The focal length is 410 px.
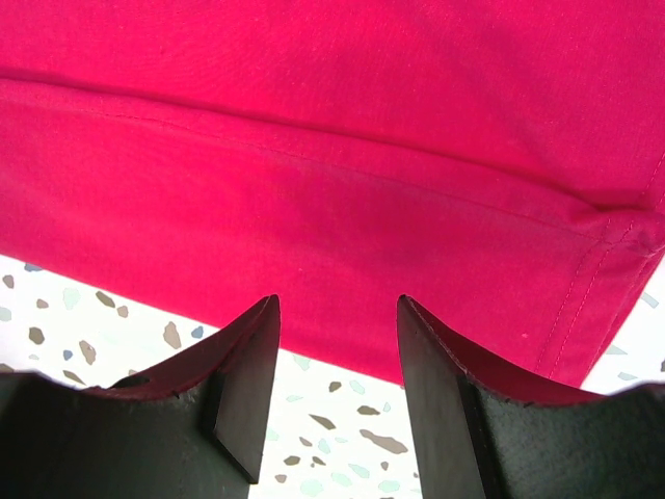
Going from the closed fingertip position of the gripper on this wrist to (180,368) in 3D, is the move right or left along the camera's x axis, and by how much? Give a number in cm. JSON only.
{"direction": "left", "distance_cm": 3.1}

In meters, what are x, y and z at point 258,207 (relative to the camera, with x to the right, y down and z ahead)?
(-0.039, -0.023, 0.195)

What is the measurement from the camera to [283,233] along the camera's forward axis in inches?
7.81

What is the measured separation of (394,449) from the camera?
249 millimetres

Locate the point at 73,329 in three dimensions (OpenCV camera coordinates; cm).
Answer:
(-17.4, 4.7, 26.2)

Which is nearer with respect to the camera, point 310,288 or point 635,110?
point 635,110

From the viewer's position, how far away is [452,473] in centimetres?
7.7

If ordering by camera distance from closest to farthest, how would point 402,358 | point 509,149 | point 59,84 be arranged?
point 402,358 < point 509,149 < point 59,84

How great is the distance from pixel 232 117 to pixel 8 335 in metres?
0.238

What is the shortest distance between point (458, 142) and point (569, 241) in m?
0.063

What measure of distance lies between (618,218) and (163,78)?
200 mm

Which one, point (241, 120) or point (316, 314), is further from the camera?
point (316, 314)

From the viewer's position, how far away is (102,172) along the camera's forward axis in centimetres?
20.4

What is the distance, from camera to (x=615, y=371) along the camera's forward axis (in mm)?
196

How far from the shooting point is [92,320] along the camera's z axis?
0.839 ft

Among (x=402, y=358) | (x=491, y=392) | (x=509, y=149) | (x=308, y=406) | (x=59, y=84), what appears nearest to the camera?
(x=491, y=392)

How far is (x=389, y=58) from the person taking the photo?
0.515 ft

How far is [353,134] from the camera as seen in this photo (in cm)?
17.2

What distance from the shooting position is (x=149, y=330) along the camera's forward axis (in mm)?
249

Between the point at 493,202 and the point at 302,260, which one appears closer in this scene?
the point at 493,202

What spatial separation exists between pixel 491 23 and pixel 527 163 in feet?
0.176

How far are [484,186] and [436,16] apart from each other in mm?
67

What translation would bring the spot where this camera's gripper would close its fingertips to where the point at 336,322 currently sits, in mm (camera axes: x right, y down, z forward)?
(-1, 17, 66)

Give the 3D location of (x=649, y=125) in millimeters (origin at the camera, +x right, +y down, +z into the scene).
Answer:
(113, -48, 148)

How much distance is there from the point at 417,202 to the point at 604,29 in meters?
0.088

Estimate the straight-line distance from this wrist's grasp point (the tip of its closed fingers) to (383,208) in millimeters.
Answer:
55

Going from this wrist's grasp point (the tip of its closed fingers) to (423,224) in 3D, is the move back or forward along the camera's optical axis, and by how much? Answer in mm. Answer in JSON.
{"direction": "forward", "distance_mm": 32}
